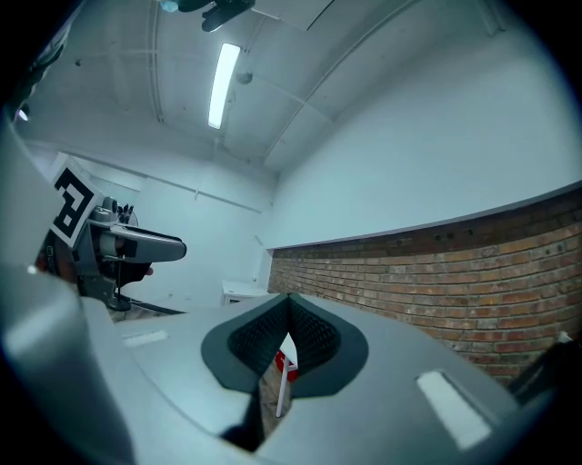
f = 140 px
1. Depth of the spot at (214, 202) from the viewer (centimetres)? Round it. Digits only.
222
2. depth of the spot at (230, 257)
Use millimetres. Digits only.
2195
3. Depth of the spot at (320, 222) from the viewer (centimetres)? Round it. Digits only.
132
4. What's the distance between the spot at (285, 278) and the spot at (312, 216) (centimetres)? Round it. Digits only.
98
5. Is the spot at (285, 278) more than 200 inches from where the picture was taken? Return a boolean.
False
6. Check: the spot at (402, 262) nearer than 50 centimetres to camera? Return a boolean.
False
